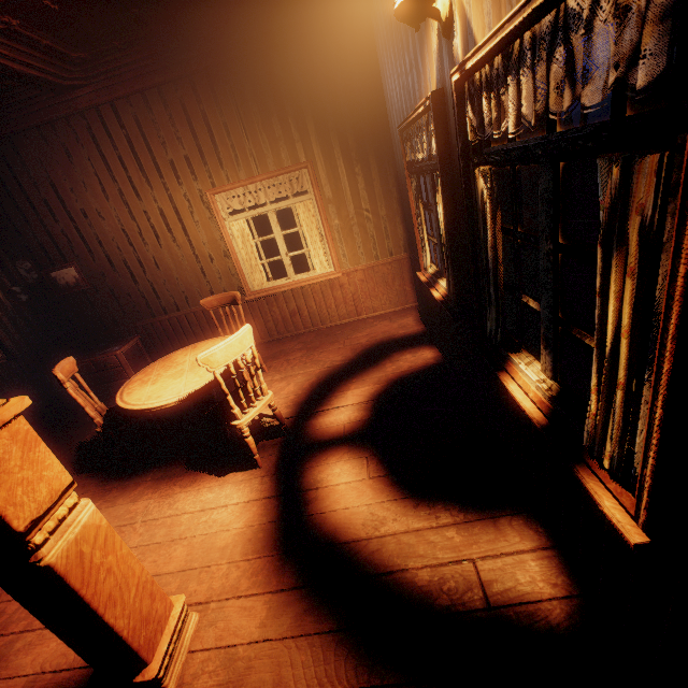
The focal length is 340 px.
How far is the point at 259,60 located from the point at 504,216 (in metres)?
4.14

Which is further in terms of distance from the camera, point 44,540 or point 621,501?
point 44,540

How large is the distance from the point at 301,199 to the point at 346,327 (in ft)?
6.66

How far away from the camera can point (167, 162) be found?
4.80m

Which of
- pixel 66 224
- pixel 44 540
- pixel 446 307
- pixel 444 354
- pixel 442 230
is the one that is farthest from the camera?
pixel 66 224

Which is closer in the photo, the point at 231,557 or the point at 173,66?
the point at 231,557

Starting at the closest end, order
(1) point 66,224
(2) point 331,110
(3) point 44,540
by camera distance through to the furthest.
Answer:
(3) point 44,540
(2) point 331,110
(1) point 66,224

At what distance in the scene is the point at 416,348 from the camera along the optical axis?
14.3ft

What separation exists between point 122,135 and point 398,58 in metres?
3.79

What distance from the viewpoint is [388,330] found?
5.07 metres

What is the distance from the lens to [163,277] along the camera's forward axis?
216 inches

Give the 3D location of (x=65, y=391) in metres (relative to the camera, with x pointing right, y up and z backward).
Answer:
(-5.08, -0.87, -6.27)

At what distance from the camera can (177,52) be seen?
4148 mm

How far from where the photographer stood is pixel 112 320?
580 centimetres

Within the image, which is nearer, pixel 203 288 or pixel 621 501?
pixel 621 501

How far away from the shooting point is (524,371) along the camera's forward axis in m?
1.88

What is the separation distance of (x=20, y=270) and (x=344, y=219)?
515cm

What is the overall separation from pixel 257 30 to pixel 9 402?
4.86 m

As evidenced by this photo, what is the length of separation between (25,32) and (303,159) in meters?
2.86

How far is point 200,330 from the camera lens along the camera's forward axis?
584cm

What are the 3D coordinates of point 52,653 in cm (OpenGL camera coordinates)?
(-179, -190, -212)

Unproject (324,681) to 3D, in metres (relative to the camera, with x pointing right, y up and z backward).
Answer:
(-0.10, -1.63, -1.66)

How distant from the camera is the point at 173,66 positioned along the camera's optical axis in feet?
14.1
